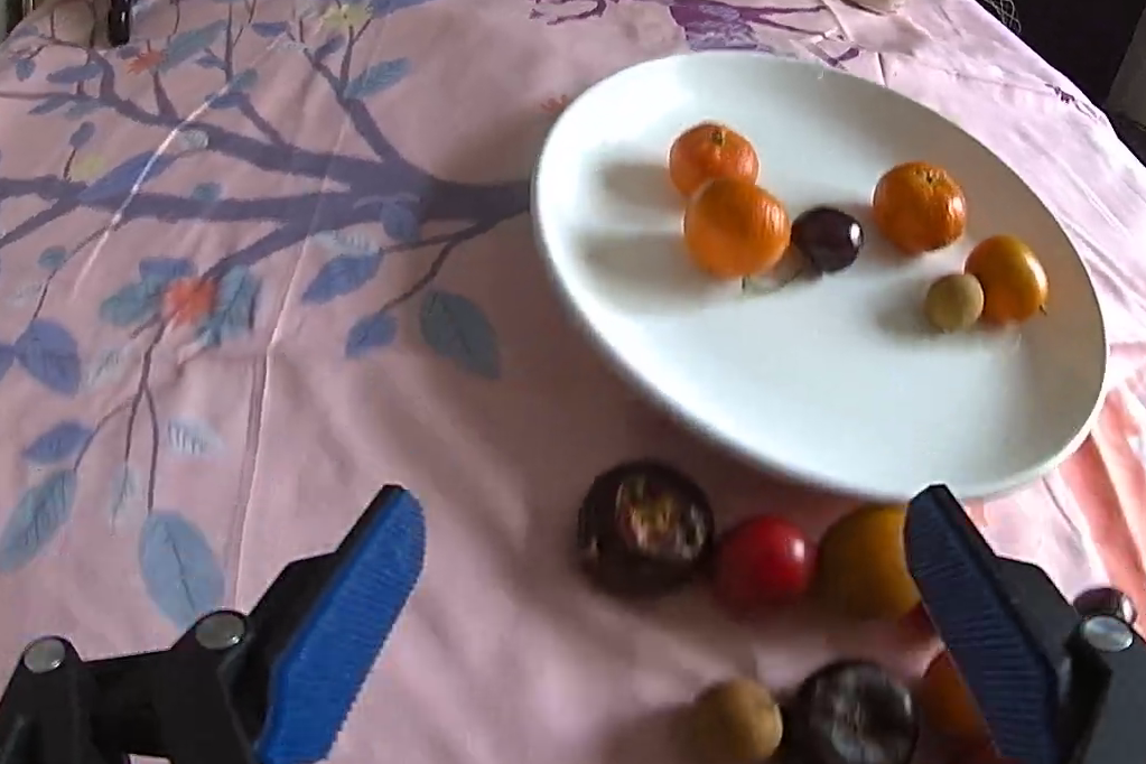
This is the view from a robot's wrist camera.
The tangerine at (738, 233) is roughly 1.6 inches across.
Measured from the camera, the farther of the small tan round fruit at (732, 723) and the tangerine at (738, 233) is the tangerine.
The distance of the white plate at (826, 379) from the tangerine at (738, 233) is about 2.5 inches.
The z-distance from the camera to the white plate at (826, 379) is 9.8 inches.
